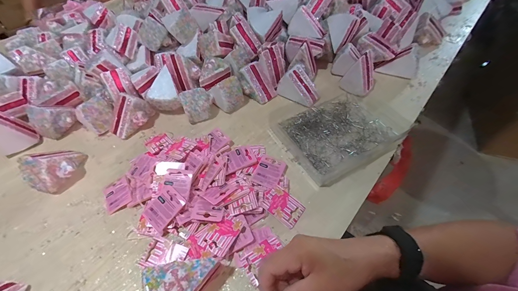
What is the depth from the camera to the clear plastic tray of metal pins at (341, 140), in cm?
49.0
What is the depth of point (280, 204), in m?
0.387
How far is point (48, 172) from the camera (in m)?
0.400
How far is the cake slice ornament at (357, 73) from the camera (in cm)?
54.3
